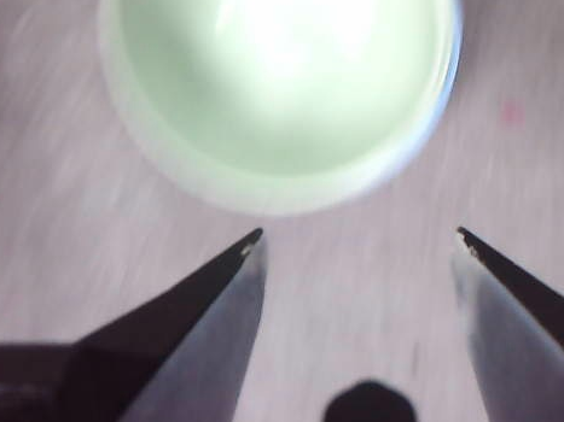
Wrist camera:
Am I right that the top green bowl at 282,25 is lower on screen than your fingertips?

No.

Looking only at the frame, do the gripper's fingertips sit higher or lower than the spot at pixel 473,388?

Higher.

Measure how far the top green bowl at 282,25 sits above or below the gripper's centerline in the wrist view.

Up: 2.4cm.

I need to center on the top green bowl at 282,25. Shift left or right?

Left.

